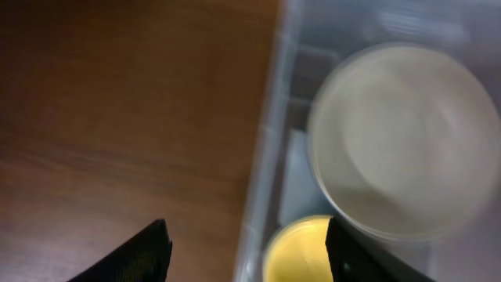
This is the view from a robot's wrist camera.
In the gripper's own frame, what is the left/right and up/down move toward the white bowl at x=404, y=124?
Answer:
Go 19.1 centimetres right and 4.7 centimetres down.
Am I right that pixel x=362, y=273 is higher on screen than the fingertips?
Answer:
No.
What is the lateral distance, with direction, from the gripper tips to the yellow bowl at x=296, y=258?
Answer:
Estimate: 5.7 centimetres right.
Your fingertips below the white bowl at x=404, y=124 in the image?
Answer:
Yes.
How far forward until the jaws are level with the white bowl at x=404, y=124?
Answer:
About 22.2 centimetres along the axis.
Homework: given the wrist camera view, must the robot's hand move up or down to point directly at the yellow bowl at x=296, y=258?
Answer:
I'd say down.
